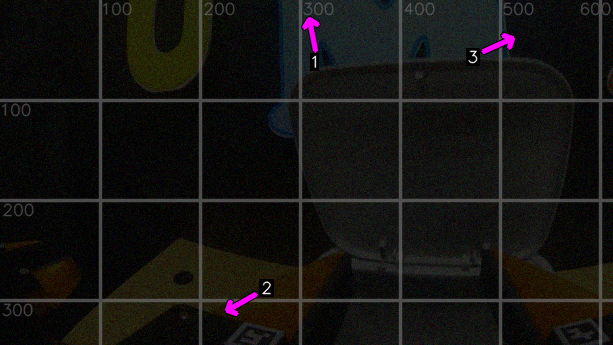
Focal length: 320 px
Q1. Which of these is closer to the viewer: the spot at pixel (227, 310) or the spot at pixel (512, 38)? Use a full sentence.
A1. Comparing how far the spot at pixel (227, 310) and the spot at pixel (512, 38) are from the camera, the nearer is the spot at pixel (227, 310).

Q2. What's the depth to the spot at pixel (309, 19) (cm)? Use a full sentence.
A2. The distance between the lens and the spot at pixel (309, 19) is 36.6 centimeters.

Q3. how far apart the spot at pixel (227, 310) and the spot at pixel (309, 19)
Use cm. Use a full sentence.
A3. The estimated distance from the spot at pixel (309, 19) to the spot at pixel (227, 310) is 38.3 centimeters.

